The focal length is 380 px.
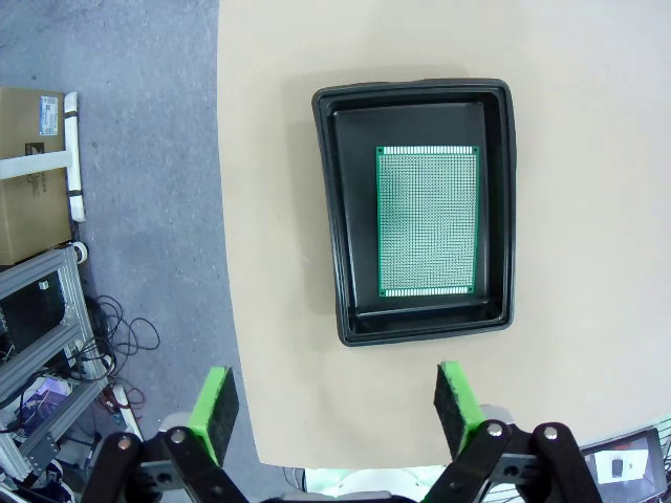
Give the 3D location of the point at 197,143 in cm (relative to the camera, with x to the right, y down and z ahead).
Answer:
(-44.3, -36.0, 111.1)

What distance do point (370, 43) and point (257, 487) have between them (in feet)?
6.169

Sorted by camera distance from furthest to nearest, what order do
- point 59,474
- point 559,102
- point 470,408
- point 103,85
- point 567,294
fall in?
1. point 59,474
2. point 103,85
3. point 567,294
4. point 559,102
5. point 470,408

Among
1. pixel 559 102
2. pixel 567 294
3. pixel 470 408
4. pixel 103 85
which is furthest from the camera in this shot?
pixel 103 85

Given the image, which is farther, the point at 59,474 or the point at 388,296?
the point at 59,474

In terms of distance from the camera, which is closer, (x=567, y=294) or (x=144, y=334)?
(x=567, y=294)

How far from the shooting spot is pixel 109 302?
51.60 inches

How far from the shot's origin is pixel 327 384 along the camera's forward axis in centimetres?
33.5

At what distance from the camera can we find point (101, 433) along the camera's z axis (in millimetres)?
1543

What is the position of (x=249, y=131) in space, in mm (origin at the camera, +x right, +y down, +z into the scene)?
(-67, -95, 272)

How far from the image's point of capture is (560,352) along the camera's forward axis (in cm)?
31.8

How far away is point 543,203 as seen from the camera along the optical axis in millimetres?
278

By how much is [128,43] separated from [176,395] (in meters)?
1.384

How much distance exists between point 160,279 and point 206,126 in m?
0.566

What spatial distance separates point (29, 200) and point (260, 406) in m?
1.210

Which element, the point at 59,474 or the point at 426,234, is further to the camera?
the point at 59,474

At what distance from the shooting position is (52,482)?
1.300 m

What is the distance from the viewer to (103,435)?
1.544 m

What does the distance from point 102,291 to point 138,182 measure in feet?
1.605

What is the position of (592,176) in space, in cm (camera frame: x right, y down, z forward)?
(22.1, -6.9, 26.7)

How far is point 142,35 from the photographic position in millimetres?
1005

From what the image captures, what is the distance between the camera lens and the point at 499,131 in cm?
24.2

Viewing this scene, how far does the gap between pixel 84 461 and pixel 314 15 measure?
7.186 ft
